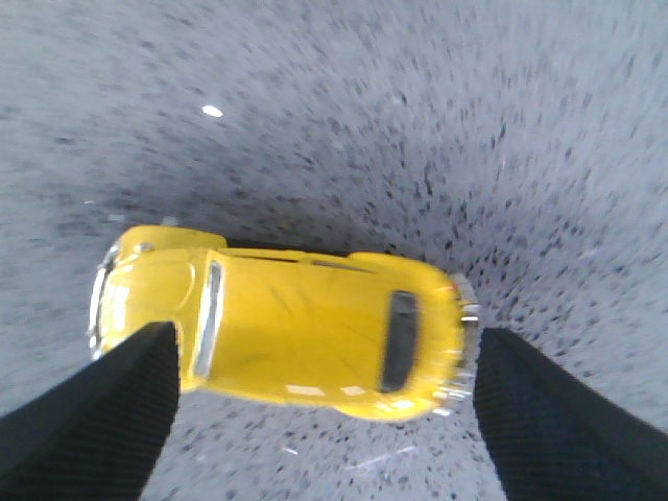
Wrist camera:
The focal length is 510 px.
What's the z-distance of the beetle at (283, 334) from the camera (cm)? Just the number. 12.2
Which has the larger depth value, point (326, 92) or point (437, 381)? point (326, 92)
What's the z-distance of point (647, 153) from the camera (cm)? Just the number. 17.7
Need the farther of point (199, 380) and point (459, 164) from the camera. point (459, 164)
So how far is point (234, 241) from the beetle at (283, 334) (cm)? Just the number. 6.4
